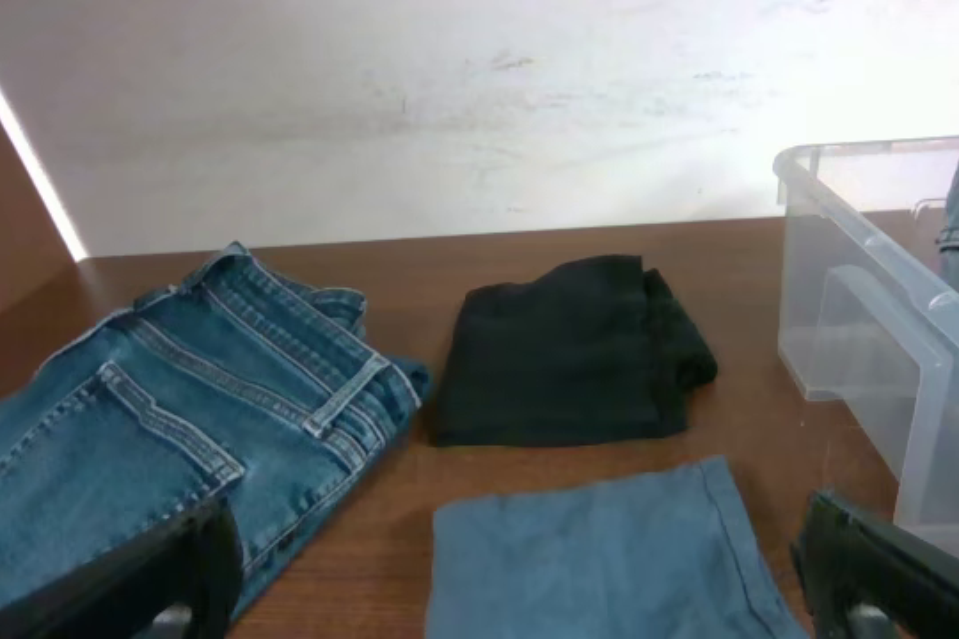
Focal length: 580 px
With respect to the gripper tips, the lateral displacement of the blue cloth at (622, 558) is 41 mm right.
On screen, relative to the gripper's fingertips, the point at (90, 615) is lower.
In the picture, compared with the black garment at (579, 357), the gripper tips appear lower.
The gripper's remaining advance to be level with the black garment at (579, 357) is 272 mm.
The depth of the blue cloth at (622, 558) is 237 mm.
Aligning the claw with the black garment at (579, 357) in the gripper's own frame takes 38 mm right and 123 mm down.
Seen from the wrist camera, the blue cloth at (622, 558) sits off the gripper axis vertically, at 120 mm down.
